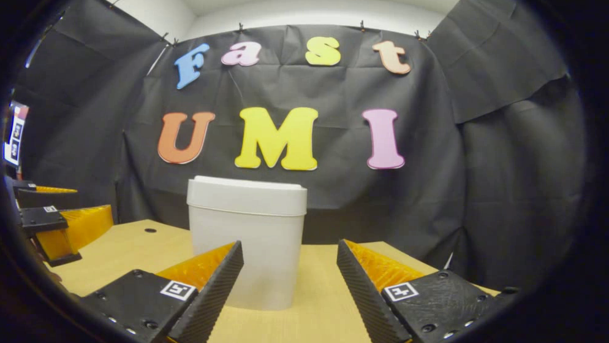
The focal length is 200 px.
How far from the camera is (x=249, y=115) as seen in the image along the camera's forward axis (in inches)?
20.47

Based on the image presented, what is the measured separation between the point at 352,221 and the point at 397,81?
0.474 m

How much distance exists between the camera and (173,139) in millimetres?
527

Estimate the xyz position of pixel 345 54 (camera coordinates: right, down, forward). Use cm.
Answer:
(12.4, -37.7, 46.1)

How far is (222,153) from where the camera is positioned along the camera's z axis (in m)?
0.546

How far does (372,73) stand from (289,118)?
28.0 centimetres

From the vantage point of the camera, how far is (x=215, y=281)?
0.246 ft

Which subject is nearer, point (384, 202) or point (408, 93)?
point (408, 93)

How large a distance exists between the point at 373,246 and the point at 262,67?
0.694m

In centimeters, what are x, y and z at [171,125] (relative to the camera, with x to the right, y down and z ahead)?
(-43.1, -16.3, 51.3)

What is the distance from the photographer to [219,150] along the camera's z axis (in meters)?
0.544

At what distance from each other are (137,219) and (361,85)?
0.984 m

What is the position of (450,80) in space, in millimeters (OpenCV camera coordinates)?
(420, -277, 381)

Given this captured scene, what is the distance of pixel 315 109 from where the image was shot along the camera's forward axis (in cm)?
51.3

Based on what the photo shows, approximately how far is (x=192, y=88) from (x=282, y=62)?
0.297 metres

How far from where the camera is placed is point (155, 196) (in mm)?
562

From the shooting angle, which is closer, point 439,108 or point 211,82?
point 439,108

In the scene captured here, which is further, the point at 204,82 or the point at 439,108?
the point at 204,82

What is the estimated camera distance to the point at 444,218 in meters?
0.504

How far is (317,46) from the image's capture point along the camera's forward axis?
471mm

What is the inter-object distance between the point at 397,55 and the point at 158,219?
1033mm
